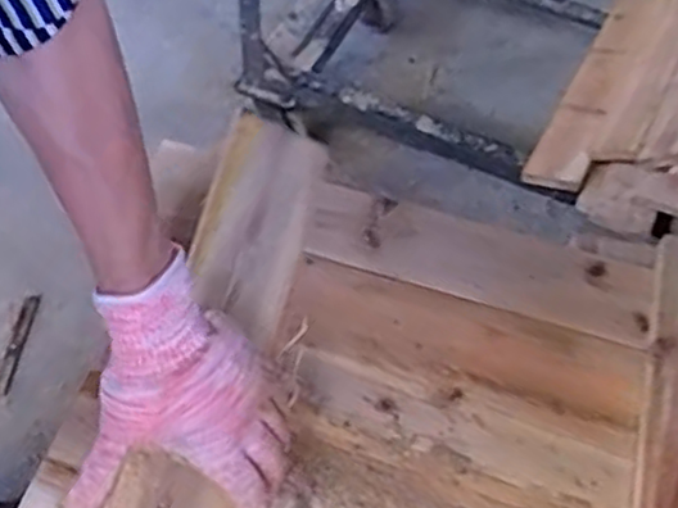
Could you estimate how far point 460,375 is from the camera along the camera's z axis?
673mm

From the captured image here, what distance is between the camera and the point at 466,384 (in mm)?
669

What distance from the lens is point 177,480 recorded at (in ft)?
1.662

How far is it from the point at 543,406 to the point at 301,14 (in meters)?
1.067

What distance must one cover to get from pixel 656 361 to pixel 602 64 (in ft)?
2.786

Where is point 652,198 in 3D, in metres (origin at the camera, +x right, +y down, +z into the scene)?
(0.434, -0.075, 1.246)

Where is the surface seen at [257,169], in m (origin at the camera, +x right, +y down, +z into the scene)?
(-0.065, -0.065, 0.672)

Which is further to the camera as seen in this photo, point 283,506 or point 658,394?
point 658,394

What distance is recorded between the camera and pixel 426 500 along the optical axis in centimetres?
60.6

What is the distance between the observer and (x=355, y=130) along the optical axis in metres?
1.542

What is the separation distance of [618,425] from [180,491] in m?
0.345

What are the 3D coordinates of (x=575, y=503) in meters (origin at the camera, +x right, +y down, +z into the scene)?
(0.169, 0.180, 0.617)

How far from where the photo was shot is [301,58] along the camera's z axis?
4.867 ft

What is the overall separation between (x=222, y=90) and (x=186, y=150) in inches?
42.88

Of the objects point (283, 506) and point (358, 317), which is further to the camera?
point (358, 317)

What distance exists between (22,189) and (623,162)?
100.1 cm

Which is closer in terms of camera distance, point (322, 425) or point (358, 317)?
point (322, 425)

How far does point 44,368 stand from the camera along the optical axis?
4.117ft

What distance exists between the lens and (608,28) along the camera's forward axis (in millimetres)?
1494

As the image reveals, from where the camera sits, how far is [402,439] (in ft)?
2.077

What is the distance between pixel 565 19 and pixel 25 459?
3.905 ft
